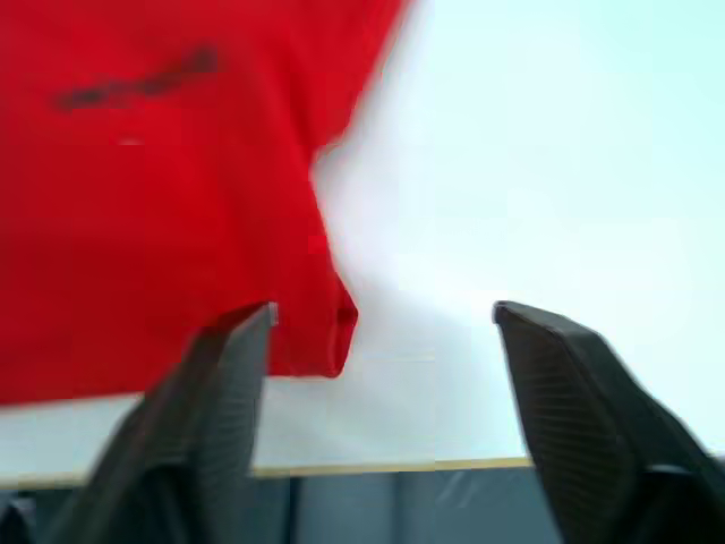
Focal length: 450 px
Of the point at (233, 336) and the point at (391, 323), the more distant from the viewpoint is the point at (391, 323).
Between the point at (233, 336) and the point at (341, 65), the distance is 10.6 cm.
The camera's distance to the point at (341, 65) comes out to 14.6 cm.
The straight-line distance between the point at (230, 202) and the point at (309, 111) is 3.8 cm.
The camera sees the point at (306, 150) at a depth of 14.1 cm.
